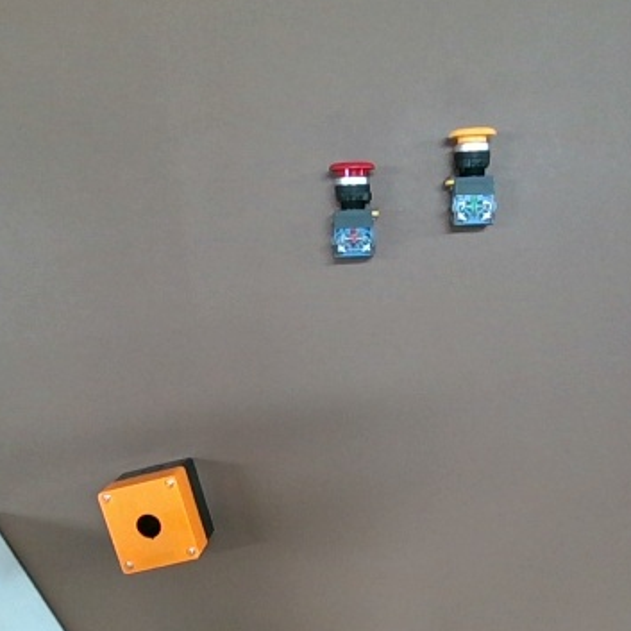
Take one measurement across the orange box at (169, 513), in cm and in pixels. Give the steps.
Actual size ≈ 8.4 cm
Opposite edges: (110, 532), (204, 503)
Size in pixels = √((204 - 110)² + (532 - 503)²) = 98 px
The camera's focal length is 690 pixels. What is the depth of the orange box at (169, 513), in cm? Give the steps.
Depth = focal length · actual size / size in pixels = 690 · 8.4 / 98 = 59.1 cm
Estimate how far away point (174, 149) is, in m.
0.591
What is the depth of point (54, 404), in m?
0.639
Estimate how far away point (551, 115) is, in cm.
57.5
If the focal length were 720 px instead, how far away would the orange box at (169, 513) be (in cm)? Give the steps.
Depth = focal length · actual size / size in pixels = 720 · 8.4 / 98 = 61.7 cm
